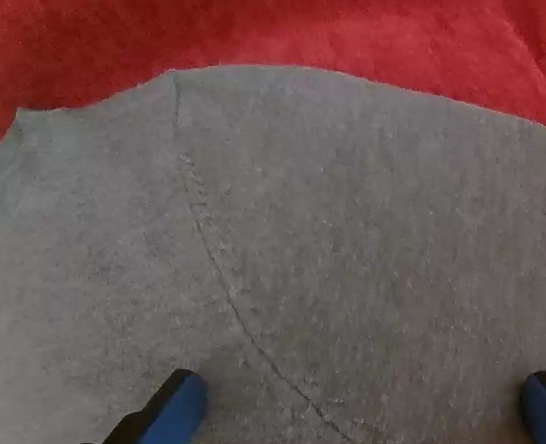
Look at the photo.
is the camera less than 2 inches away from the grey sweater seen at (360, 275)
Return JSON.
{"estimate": false}
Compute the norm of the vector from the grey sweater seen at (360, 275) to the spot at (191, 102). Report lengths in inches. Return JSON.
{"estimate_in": 4.7}
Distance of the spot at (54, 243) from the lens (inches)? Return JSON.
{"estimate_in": 6.5}
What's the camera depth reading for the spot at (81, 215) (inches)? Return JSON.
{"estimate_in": 6.6}
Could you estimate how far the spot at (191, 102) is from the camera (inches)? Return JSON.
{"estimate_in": 7.1}
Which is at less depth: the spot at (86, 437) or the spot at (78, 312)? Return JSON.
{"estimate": "spot at (86, 437)"}
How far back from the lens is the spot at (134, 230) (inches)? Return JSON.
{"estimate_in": 6.2}
